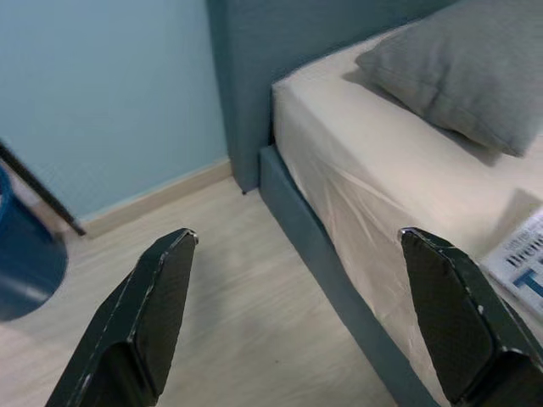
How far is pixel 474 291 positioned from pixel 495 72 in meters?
0.504

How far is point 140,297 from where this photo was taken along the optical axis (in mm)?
73

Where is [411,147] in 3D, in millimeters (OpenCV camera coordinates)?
(192, -82, 488)

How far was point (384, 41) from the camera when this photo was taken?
54.9 cm

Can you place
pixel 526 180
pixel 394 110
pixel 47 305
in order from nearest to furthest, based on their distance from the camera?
pixel 526 180
pixel 394 110
pixel 47 305

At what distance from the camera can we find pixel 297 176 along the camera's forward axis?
0.683 meters

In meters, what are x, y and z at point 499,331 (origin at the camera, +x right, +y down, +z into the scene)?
(0.044, 0.024, 0.068)

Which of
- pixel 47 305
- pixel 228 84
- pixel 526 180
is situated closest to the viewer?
pixel 526 180

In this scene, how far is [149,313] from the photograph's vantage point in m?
0.073

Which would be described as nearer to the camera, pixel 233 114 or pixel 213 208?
pixel 233 114

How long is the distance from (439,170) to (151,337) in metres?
0.465

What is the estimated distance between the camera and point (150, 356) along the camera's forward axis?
7.3 centimetres

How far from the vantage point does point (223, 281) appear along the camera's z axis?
2.707ft

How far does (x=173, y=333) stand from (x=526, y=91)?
21.35 inches

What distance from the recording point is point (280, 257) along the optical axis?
0.865m

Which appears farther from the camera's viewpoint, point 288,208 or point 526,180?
point 288,208

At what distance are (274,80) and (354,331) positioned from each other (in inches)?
21.92

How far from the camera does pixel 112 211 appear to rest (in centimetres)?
85.2

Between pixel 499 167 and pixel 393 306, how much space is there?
0.802ft

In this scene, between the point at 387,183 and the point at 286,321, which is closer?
the point at 387,183

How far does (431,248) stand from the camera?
9.2cm

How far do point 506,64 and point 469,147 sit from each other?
0.381 feet

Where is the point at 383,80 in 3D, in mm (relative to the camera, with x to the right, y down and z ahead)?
(174, -201, 557)
